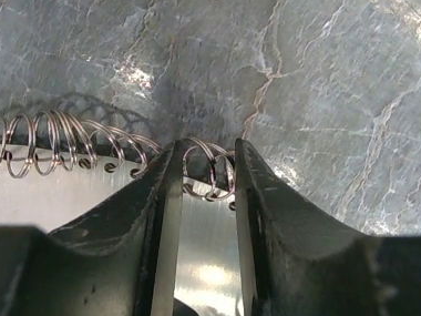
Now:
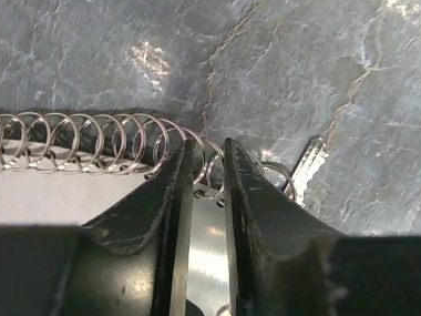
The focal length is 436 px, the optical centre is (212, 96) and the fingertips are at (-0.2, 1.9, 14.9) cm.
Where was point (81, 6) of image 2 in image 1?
out of view
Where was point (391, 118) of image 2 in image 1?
[302, 123]
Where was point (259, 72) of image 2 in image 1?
[162, 91]
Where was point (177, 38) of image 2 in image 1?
[74, 64]
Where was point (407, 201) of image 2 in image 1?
[332, 204]
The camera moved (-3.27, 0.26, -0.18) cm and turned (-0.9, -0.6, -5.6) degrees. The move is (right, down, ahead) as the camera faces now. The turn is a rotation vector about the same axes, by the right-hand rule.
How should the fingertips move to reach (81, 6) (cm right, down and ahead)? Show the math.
In image 1: out of view, so can't triangulate
Depth ≈ 15.0 cm
Right of the camera = (x - centre x) × depth / focal length = (81 - 212) × 15.0 / 436 = -4.5 cm
Down from the camera = (y - centre y) × depth / focal length = (6 - 96) × 15.0 / 436 = -3.1 cm
From the fingertips = (right, down, depth) - fingertips = (-4.5, -3.1, 15.0) - (-0.2, 1.9, 14.9) = (-4.3, -5.0, 0.1) cm
Between the fingers? no
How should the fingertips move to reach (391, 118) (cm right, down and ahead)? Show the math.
In image 1: (302, 123)
Lens distortion: small
Without the rotation = (302, 123) rotated by (0.9, 0.6, 5.6) degrees = (304, 125)
Parallax in x = 304 - 391 = -87 px
Pixels from centre = 304 - 212 = 92 px
Depth = (focal length × move right - pixels from centre × move ahead) / parallax = (436 × (-3.27) - 92 × (-0.18)) / (-87) = (-1425.72 - (-16.56)) / (-87) = -1409.16 / (-87) = 16.2 cm
Right of the camera = (x - centre x) × depth / focal length = (391 - 212) × 16.2 / 436 = 6.7 cm
Down from the camera = (y - centre y) × depth / focal length = (118 - 96) × 16.2 / 436 = 0.8 cm
From the fingertips = (right, down, depth) - fingertips = (6.7, 0.8, 16.2) - (-0.2, 1.9, 14.9) = (6.9, -1.1, 1.3) cm
Between the fingers? no
